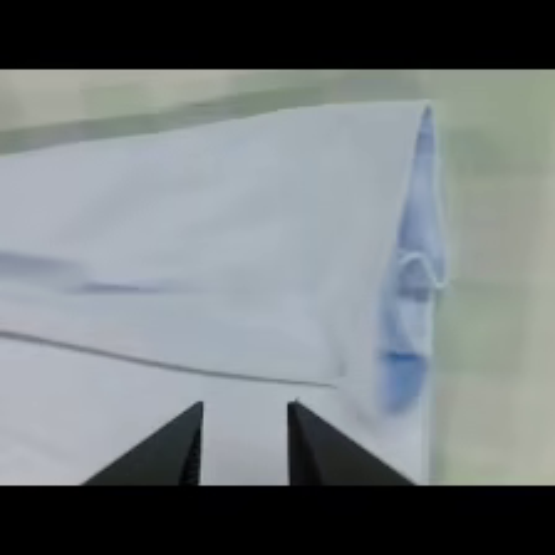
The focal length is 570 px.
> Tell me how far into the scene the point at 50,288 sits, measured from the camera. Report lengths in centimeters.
33.4 centimeters
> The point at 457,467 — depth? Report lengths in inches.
10.2 inches
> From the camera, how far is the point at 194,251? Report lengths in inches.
11.1 inches
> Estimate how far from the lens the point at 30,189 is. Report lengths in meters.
0.313 meters
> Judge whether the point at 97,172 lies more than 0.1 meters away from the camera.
yes
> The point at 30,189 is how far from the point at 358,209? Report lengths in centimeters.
18.3 centimeters
